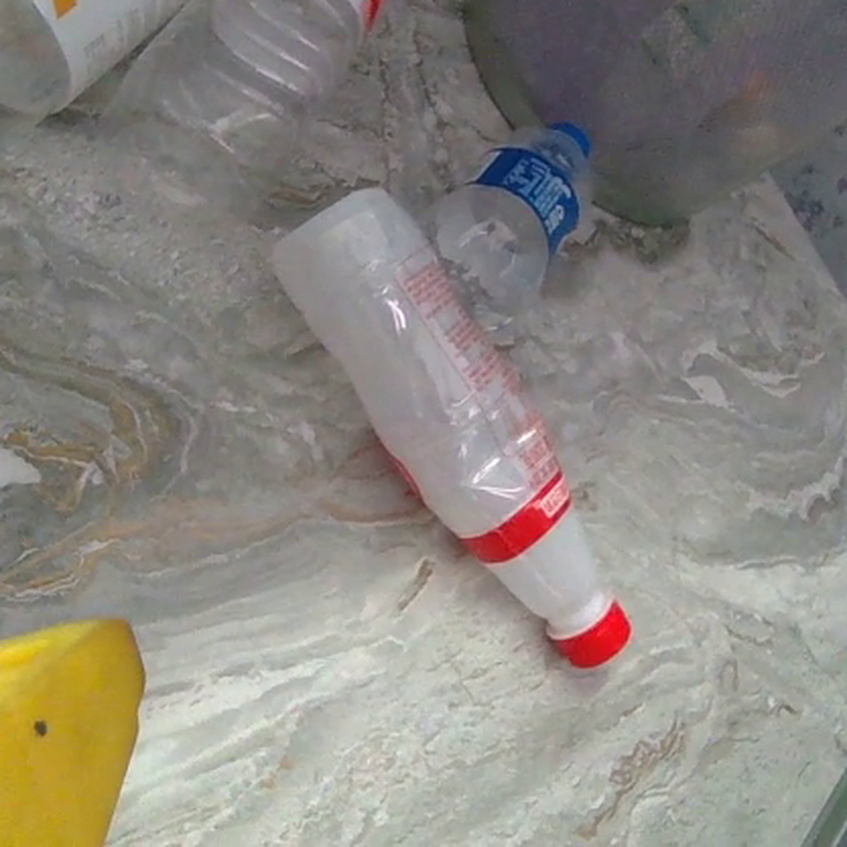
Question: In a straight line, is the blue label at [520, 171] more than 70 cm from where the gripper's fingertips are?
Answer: no

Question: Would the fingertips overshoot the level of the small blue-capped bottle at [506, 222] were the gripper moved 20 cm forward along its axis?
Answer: no

